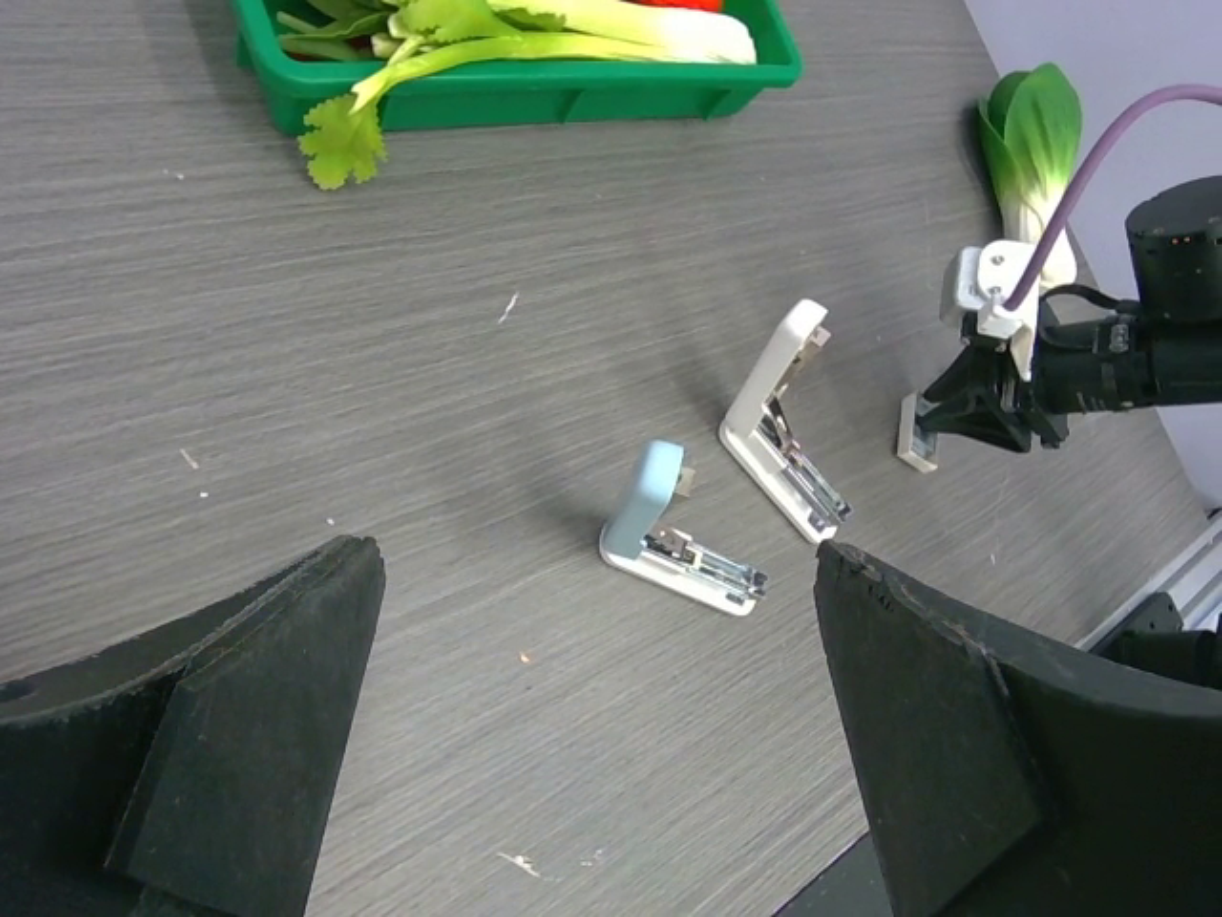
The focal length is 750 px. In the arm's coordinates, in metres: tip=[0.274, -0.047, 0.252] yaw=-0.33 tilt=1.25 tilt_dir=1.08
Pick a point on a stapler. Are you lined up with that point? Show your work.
Stapler: at (638, 543)
Going straight down, the gripper lands at: (373, 652)
Error right in the picture ≈ 0.117 m
Error up in the picture ≈ 0.055 m
Picture right, in the arm's axes = (cos(yaw), sin(yaw)) = (cos(-0.33), sin(-0.33)) = (0.946, -0.324)
Picture up, in the arm's axes = (-sin(yaw), cos(yaw)) = (0.324, 0.946)
Move = error right × picture right + error up × picture up = 0.117 × (0.946, -0.324) + 0.055 × (0.324, 0.946) = (0.129, 0.014) m
Target = tip + move = (0.274, -0.047) + (0.129, 0.014) = (0.403, -0.033) m
Length of the move = √(0.129² + 0.014²) = 0.130 m
Lined up (within 0.02 m)? 0.130 ≥ 0.02, so no
